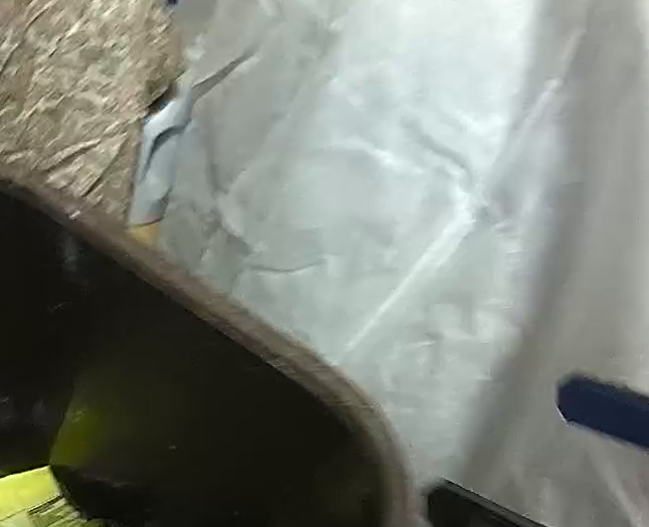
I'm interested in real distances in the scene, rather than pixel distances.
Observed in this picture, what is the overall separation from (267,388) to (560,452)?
0.624 ft

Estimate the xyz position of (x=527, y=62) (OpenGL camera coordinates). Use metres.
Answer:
(0.131, 0.128, -0.362)

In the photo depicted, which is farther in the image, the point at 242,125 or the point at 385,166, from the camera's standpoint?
the point at 242,125

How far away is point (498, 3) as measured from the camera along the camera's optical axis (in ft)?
1.181

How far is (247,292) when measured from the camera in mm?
522

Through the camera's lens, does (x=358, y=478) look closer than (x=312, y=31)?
Yes

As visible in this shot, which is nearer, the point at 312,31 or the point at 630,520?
the point at 630,520

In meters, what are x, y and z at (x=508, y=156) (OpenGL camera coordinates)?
(0.120, 0.071, -0.384)

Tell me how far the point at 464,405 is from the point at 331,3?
298mm

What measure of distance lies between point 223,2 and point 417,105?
0.242 m

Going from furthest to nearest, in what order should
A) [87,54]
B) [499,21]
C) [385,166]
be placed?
[87,54] > [385,166] > [499,21]

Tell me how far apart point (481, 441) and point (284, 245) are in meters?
0.210

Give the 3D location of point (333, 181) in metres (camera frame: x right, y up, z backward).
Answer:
(0.008, 0.060, -0.450)

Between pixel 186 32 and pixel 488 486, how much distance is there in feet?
2.628

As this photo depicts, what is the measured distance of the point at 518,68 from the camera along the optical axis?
36.6 cm

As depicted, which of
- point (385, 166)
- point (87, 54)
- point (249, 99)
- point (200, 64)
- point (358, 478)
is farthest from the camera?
point (87, 54)

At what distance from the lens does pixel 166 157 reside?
86.3 centimetres

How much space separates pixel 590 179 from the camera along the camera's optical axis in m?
0.333

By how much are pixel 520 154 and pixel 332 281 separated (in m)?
0.173

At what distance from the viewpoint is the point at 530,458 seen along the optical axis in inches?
14.38

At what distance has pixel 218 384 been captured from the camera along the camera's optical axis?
283 mm

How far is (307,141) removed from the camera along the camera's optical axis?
45.4 centimetres

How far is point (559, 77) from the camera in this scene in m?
0.349
